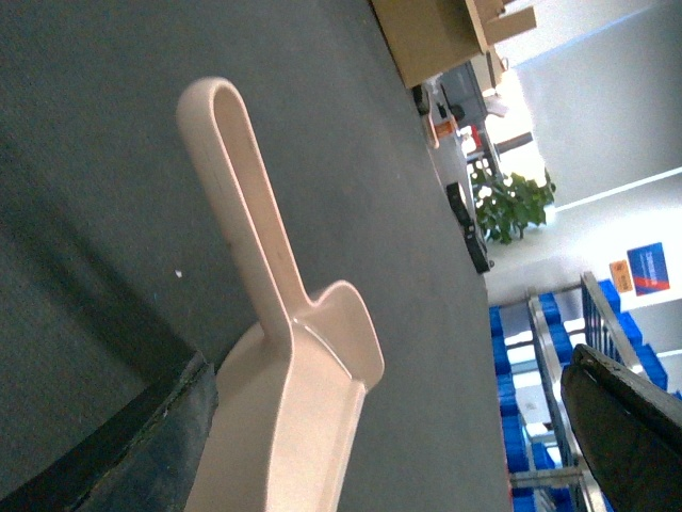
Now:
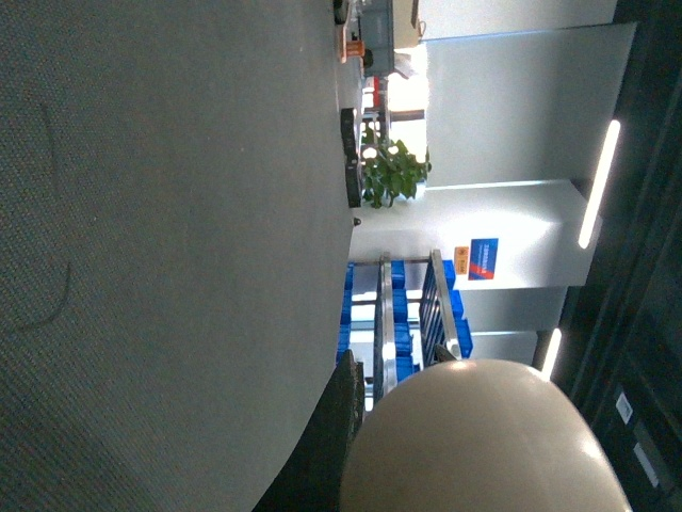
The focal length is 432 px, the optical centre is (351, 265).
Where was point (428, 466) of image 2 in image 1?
out of view
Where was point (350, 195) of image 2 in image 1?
[476, 262]
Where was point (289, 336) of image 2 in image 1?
[449, 449]
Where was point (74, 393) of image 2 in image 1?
out of view
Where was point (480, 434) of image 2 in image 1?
out of view
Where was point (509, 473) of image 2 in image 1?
out of view
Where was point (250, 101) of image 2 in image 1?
[369, 264]
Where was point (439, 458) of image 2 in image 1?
out of view
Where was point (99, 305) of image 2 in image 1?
out of view
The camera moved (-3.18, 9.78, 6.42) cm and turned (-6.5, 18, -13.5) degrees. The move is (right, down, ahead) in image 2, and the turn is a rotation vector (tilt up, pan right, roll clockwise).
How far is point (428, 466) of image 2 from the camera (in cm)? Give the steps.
Same point in image 1: out of view, so can't triangulate
Depth by eye ≈ 7.0 cm
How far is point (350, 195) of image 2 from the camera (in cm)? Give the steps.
Same point in image 1: (476, 262)
Lens distortion: small
Corrected for the turn = (476, 262) rotated by (6.5, -18, 13.5) degrees = (341, 227)
Disparity in y = 227 - 195 = 32 px
Pixels from centre = 227 - 265 = -38 px
Depth = (focal length * move down - pixels from centre * move ahead) / disparity = (432 * 9.78 - (-38) * 6.42) / 32 = (4224.96 - (-243.96)) / 32 = 4468.92 / 32 = 139.7 cm
